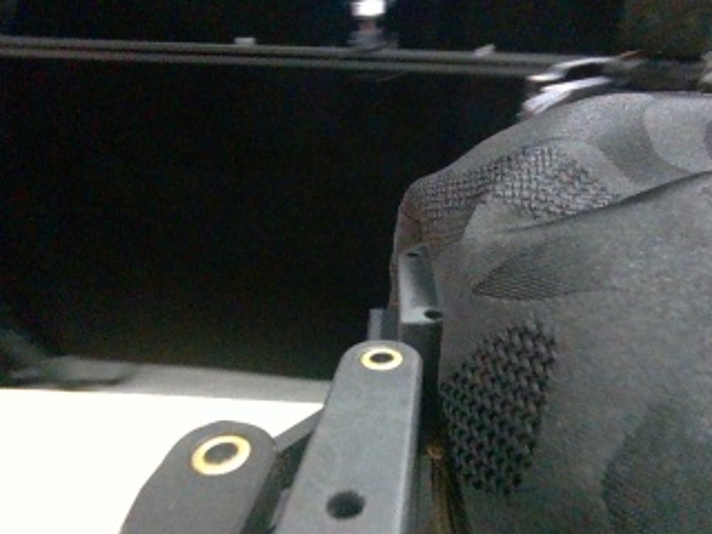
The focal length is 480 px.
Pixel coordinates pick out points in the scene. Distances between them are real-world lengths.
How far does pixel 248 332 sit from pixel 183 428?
2.425ft

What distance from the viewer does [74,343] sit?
127.7 centimetres

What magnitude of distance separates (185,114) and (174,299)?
431mm

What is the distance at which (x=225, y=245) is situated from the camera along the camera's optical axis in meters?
1.12

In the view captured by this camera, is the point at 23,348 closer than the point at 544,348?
No

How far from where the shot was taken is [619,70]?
24.7 centimetres

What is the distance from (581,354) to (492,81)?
946 mm

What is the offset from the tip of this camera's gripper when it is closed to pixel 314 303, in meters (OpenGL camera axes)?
(-0.113, -0.078, -1.022)

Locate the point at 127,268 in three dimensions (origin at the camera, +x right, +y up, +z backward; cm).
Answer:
(-53.2, -0.3, -118.2)

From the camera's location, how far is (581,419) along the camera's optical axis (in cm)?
6.3

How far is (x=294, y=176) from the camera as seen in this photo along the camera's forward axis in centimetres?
104.2

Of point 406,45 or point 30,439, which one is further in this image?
point 406,45

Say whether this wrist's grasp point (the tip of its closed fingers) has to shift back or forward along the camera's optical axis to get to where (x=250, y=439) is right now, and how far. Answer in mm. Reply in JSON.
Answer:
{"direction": "back", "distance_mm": 46}

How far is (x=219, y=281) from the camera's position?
45.52 inches

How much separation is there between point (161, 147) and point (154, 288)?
1.098ft

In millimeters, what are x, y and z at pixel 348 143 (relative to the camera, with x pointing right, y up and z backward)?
(-14, 253, -997)

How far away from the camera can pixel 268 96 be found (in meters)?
0.99

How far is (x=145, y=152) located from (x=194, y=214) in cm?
16.2

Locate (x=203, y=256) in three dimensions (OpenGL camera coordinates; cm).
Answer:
(-34.6, 2.3, -114.1)

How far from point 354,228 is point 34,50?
2.403 ft

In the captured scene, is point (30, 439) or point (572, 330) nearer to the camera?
point (572, 330)

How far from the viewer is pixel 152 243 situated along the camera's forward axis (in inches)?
45.26

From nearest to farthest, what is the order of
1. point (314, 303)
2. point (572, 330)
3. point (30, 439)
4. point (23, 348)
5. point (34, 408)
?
point (572, 330)
point (30, 439)
point (34, 408)
point (314, 303)
point (23, 348)

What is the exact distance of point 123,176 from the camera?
1.10 meters

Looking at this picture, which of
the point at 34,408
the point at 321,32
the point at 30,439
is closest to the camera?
the point at 30,439

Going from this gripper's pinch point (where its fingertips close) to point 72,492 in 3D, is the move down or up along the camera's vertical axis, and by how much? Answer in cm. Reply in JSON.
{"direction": "down", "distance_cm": 16.4}

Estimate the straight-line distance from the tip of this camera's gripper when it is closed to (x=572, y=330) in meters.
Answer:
0.05
